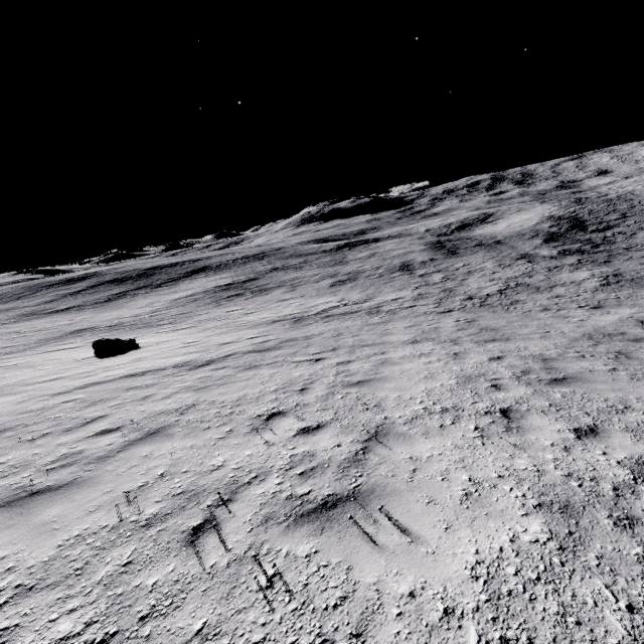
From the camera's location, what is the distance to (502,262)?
30844 millimetres

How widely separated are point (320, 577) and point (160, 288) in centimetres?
5528

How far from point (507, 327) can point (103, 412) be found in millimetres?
13487

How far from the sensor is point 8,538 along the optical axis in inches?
143

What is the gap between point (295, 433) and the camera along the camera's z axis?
17.8 feet

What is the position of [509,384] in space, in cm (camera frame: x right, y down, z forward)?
(390, 131, 670)

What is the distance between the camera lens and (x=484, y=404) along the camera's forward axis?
5.79 meters

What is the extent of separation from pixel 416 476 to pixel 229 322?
64.4 feet

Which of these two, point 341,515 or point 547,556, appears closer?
point 547,556

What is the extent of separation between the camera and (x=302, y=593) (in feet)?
8.52

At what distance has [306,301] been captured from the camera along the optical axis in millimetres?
26844

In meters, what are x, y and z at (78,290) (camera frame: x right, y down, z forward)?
(-44.81, -5.84, 59.38)

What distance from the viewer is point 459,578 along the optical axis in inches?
101

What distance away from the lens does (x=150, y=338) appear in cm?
1958

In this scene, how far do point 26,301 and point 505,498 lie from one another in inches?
2961

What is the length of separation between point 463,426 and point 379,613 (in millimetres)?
3231

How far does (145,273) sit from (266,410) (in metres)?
71.3

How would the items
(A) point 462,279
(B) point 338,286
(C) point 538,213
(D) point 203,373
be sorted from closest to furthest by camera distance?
(D) point 203,373 < (A) point 462,279 < (B) point 338,286 < (C) point 538,213

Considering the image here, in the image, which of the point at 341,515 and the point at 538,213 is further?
the point at 538,213

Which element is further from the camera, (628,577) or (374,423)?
(374,423)

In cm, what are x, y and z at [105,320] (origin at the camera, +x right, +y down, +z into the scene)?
(-2216, -15, 3291)

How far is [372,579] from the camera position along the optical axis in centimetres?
265

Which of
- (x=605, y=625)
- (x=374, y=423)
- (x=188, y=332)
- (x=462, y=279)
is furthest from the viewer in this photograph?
(x=462, y=279)
